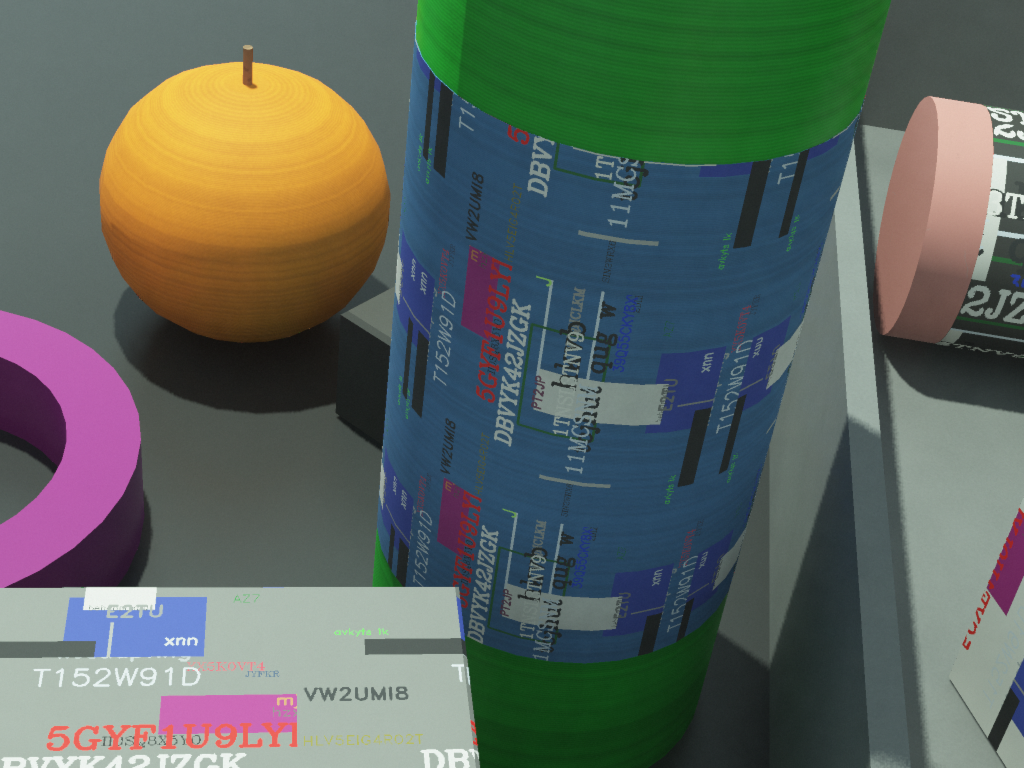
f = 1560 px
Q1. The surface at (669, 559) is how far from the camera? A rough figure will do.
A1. 289 millimeters

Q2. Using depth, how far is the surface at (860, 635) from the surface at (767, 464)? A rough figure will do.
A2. 153 millimeters

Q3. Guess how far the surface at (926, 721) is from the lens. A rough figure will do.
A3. 348 millimeters

